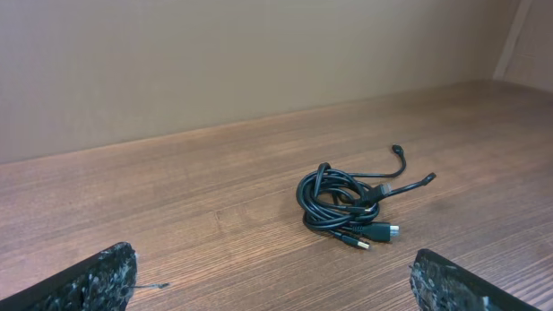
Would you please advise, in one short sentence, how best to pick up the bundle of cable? Please grip the coiled loops together and lift gently, so that the loose ends don't snag or pull on the connectors.
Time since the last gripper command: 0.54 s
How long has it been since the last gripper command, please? 0.54 s
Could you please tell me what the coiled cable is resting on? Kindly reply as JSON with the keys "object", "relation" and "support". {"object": "coiled black cable", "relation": "on", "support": "wooden surface"}
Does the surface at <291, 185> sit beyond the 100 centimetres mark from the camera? No
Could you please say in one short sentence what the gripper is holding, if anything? The gripper doesn't appear to be holding anything, as the space between its fingers is empty.
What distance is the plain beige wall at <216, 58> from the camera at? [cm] 57.7
